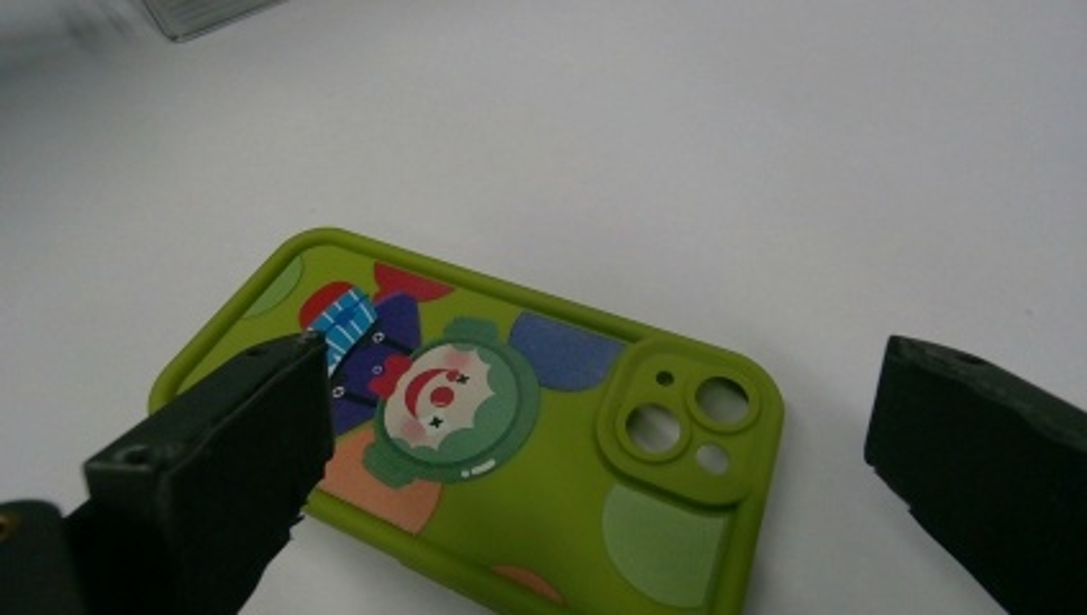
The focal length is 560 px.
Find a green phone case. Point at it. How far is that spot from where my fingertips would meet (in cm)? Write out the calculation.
Where the fingertips would meet: at (586, 339), depth: about 11.2 cm
Green phone case: at (514, 434), depth: about 13.2 cm
Forward = object depth - fingertip depth = 13.2 - 11.2 = 2.0 cm
Right of the fingertips: about -1.6 cm
Down from the fingertips: about 2.4 cm
Distance = sqrt(forward^2 + right^2 + down^2) = sqrt(2.0^2 + (-1.6)^2 + 2.4^2) = 3.5 cm
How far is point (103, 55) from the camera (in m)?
0.285
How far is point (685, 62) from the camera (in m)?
0.238
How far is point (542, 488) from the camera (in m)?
0.125
